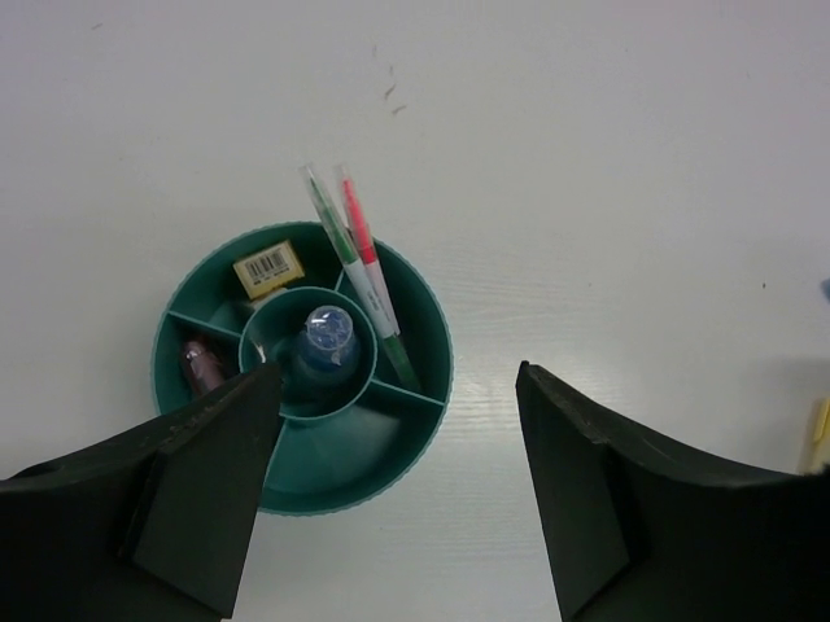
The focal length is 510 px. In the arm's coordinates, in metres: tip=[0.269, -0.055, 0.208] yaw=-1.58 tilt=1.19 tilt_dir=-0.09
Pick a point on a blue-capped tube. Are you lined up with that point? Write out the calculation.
Blue-capped tube: at (324, 341)
Where the gripper would land if it went straight down: (347, 428)
Gap right in the picture ≈ -0.020 m
Gap up in the picture ≈ 0.023 m
Picture right, in the arm's axes = (cos(yaw), sin(yaw)) = (cos(-1.58), sin(-1.58)) = (-0.009, -1.000)
Picture up, in the arm's axes = (-sin(yaw), cos(yaw)) = (1.000, -0.009)
Move = gap right · picture right + gap up · picture up = -0.020 · (-0.009, -1.000) + 0.023 · (1.000, -0.009) = (0.023, 0.020) m
New position = tip + move = (0.269, -0.055) + (0.023, 0.020) = (0.292, -0.035) m
Length of the move = √(0.023² + 0.020²) = 0.030 m
Lined up (within 0.02 m)? 0.030 ≥ 0.02, so no
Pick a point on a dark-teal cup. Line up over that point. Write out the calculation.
Dark-teal cup: at (330, 454)
Where the gripper would land if it went straight down: (347, 428)
Gap right in the picture ≈ -0.011 m
Gap up in the picture ≈ -0.015 m
Picture right, in the arm's axes = (cos(yaw), sin(yaw)) = (cos(-1.58), sin(-1.58)) = (-0.009, -1.000)
Picture up, in the arm's axes = (-sin(yaw), cos(yaw)) = (1.000, -0.009)
Move = gap right · picture right + gap up · picture up = -0.011 · (-0.009, -1.000) + (-0.015) · (1.000, -0.009) = (-0.015, 0.011) m
New position = tip + move = (0.269, -0.055) + (-0.015, 0.011) = (0.254, -0.044) m
Length of the move = √((-0.015)² + 0.011²) = 0.019 m
Already lined up (within 0.02 m)? 0.019 < 0.02, so yes
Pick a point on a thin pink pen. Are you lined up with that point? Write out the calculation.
Thin pink pen: at (363, 245)
Where the gripper would land if it went straight down: (347, 428)
Gap right in the picture ≈ -0.001 m
Gap up in the picture ≈ 0.091 m
Picture right, in the arm's axes = (cos(yaw), sin(yaw)) = (cos(-1.58), sin(-1.58)) = (-0.009, -1.000)
Picture up, in the arm's axes = (-sin(yaw), cos(yaw)) = (1.000, -0.009)
Move = gap right · picture right + gap up · picture up = -0.001 · (-0.009, -1.000) + 0.091 · (1.000, -0.009) = (0.091, 0.000) m
New position = tip + move = (0.269, -0.055) + (0.091, 0.000) = (0.360, -0.055) m
Length of the move = √(0.091² + 0.000²) = 0.091 m
Lined up (within 0.02 m)? 0.091 ≥ 0.02, so no
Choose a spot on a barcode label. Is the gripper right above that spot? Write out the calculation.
Barcode label: at (269, 268)
Where the gripper would land if it went straight down: (347, 428)
Gap right in the picture ≈ -0.051 m
Gap up in the picture ≈ 0.083 m
Picture right, in the arm's axes = (cos(yaw), sin(yaw)) = (cos(-1.58), sin(-1.58)) = (-0.009, -1.000)
Picture up, in the arm's axes = (-sin(yaw), cos(yaw)) = (1.000, -0.009)
Move = gap right · picture right + gap up · picture up = -0.051 · (-0.009, -1.000) + 0.083 · (1.000, -0.009) = (0.083, 0.050) m
New position = tip + move = (0.269, -0.055) + (0.083, 0.050) = (0.352, -0.005) m
Length of the move = √(0.083² + 0.050²) = 0.097 m
Lined up (within 0.02 m)? 0.097 ≥ 0.02, so no
